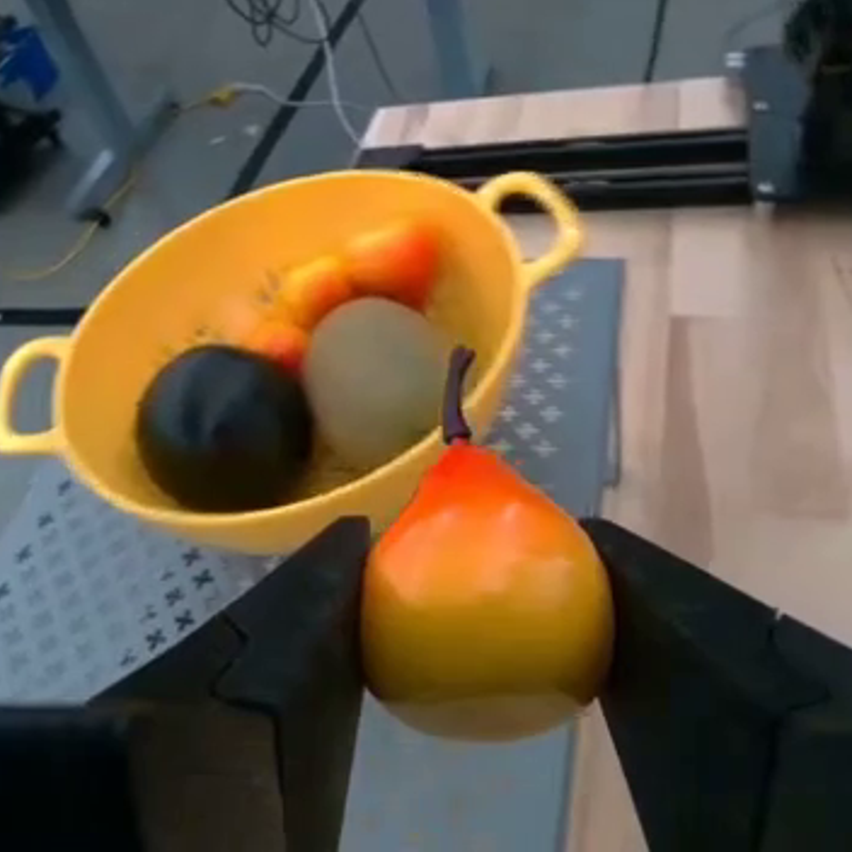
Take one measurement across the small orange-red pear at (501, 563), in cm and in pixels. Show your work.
Physical span ~ 2.6 cm
Endpoints: (398, 521), (611, 608)
Apparent span = sqrt((611 - 398)**2 + (608 - 521)**2) = 230 px
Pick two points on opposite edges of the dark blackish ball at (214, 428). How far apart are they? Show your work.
Physical span ~ 5.4 cm
Endpoints: (136, 428), (311, 428)
Apparent span = 311 - 136 = 175 px
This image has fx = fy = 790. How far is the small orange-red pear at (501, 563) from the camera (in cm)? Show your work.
Distance from the camera = focal length * physical span / apparent span = 790 * 2.6 / 230 = 8.9 cm
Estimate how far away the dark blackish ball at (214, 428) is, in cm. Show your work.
Distance from the camera = focal length * physical span / apparent span = 790 * 5.4 / 175 = 24.4 cm
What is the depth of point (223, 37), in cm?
314.2
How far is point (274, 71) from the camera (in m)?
2.866
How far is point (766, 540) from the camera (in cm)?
40.1
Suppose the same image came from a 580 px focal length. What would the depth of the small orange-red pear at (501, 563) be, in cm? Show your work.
Distance from the camera = focal length * physical span / apparent span = 580 * 2.6 / 230 = 6.6 cm
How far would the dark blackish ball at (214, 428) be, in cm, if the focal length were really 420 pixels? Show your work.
Distance from the camera = focal length * physical span / apparent span = 420 * 5.4 / 175 = 13.0 cm
